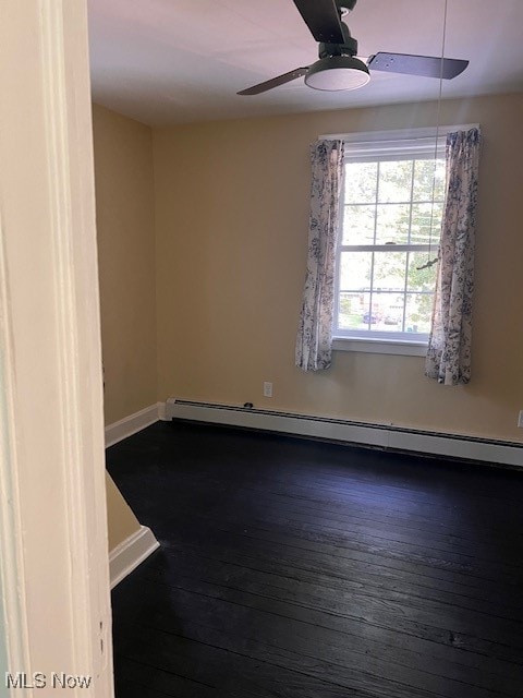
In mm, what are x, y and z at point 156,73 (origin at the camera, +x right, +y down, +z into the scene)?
(-633, -1655, 2822)

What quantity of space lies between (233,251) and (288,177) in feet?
2.43

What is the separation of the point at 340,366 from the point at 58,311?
3342mm

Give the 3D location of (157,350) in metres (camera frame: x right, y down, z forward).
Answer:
(-0.97, 0.02, 4.38)

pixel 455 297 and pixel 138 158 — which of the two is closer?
pixel 455 297

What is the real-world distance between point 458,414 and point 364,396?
703 mm

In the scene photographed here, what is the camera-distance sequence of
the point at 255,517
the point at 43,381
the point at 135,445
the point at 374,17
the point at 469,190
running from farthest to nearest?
the point at 135,445
the point at 469,190
the point at 255,517
the point at 374,17
the point at 43,381

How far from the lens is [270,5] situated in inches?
81.0

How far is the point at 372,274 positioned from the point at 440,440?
53.2 inches

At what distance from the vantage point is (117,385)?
3.87 metres

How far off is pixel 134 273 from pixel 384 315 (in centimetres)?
210

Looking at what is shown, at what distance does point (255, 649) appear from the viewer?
69.3 inches

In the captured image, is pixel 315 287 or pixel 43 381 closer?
pixel 43 381

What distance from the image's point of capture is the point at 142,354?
13.7 ft

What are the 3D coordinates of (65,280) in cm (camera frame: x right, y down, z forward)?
(-24, -8, 57)

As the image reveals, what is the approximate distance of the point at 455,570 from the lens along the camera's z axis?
224 centimetres

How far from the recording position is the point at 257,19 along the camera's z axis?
85.9 inches

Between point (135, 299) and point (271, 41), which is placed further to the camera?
point (135, 299)

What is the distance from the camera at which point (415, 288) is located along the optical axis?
3.56 m

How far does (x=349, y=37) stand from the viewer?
186 cm

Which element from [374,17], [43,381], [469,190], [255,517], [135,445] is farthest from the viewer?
[135,445]

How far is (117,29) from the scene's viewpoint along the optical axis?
229 cm

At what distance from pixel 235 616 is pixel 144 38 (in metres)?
2.75
